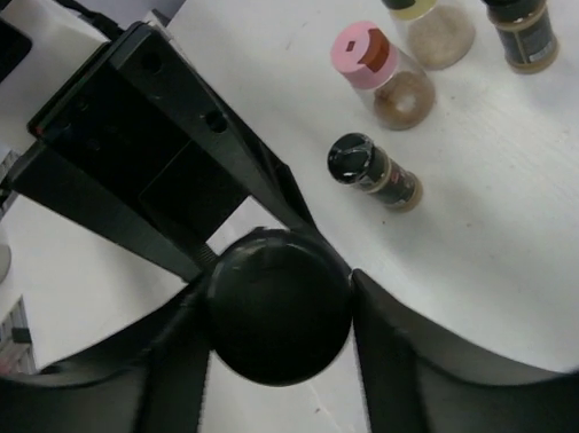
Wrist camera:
Q: Is point (401, 308) set back farther from the camera than point (62, 108)?
A: No.
Q: Distance from camera: which is greater, point (267, 396) or point (157, 292)?
A: Point (157, 292).
Q: Identify whichever of point (529, 292) and point (228, 157) lies farther from the camera.
A: Point (529, 292).
